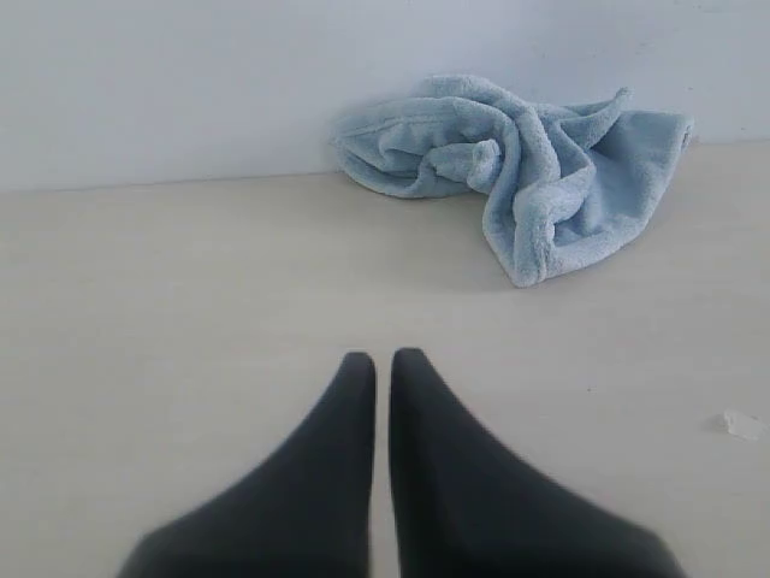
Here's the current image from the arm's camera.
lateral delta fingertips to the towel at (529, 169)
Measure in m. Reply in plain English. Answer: The horizontal offset in the image from the tool tip to the towel at (529, 169) is 0.117m right.
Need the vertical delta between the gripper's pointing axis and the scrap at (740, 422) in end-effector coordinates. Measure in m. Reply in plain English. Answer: In end-effector coordinates, the vertical delta from the gripper's pointing axis to the scrap at (740, 422) is 0.132m down.
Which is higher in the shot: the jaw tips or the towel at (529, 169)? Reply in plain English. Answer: The towel at (529, 169) is higher in the shot.
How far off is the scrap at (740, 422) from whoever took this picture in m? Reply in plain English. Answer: The distance between the lens and the scrap at (740, 422) is 0.340m.
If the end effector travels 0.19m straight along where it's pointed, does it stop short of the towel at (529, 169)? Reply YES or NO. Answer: YES
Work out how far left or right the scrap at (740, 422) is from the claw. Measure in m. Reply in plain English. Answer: The left/right gap between the gripper fingers and the scrap at (740, 422) measures 0.201m right.
